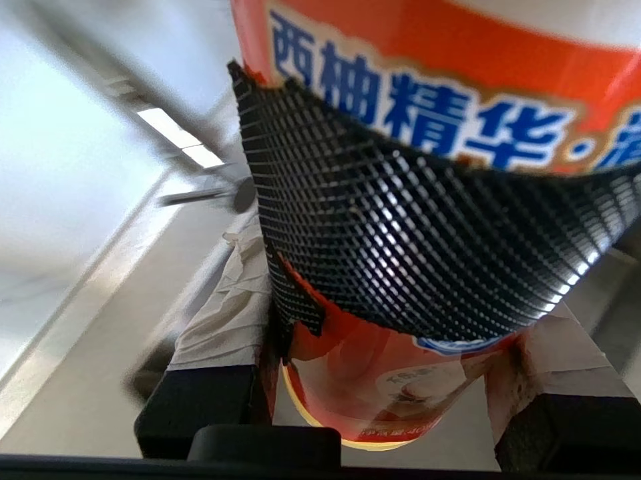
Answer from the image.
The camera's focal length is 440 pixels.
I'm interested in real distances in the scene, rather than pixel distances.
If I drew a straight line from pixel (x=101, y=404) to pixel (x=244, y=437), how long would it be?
about 52.6 centimetres
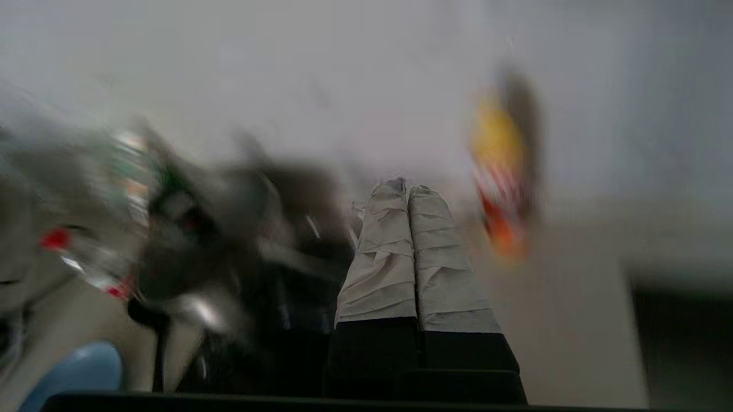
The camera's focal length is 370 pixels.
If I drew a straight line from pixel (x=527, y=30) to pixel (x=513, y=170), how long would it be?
about 17.5 centimetres
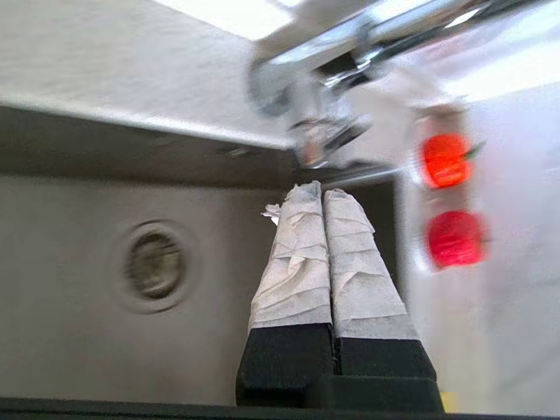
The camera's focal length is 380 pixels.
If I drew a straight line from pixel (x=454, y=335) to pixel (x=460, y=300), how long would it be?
about 5.5 centimetres
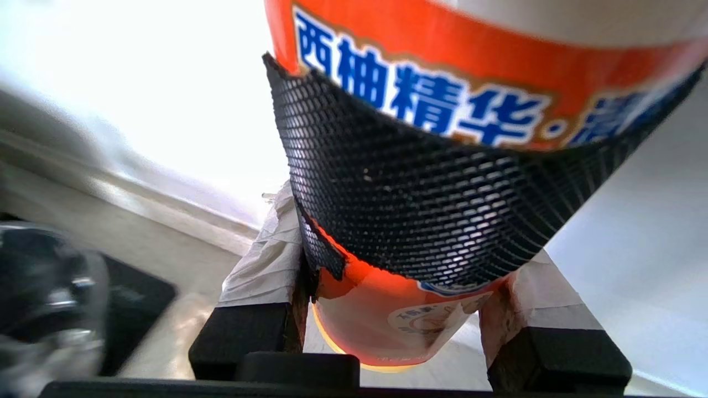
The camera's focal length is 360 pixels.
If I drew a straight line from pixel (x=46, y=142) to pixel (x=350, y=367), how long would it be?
about 46.5 centimetres
